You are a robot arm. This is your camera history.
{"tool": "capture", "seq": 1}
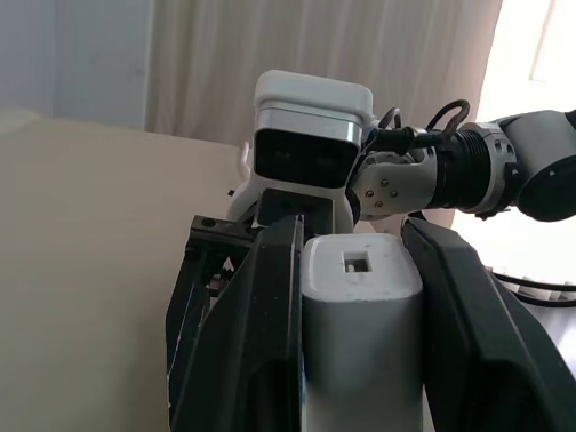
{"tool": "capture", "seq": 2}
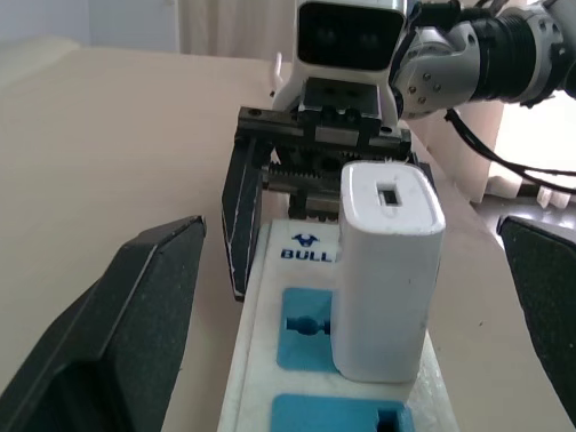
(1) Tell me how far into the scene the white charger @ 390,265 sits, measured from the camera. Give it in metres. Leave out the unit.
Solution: 0.106
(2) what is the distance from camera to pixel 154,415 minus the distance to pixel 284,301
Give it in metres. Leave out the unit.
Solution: -0.071
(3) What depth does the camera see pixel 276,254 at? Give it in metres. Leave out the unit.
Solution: 0.169
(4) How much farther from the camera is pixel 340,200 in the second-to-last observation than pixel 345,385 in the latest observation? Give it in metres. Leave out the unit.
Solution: 0.086
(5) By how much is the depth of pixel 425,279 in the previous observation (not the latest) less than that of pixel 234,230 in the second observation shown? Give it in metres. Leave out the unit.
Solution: 0.099
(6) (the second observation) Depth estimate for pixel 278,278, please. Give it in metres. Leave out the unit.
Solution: 0.158
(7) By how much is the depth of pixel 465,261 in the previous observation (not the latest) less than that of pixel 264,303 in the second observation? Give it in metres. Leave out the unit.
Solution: 0.072
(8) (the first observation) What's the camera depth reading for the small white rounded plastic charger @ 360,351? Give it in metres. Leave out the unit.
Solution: 0.076
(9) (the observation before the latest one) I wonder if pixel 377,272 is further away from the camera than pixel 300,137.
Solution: no
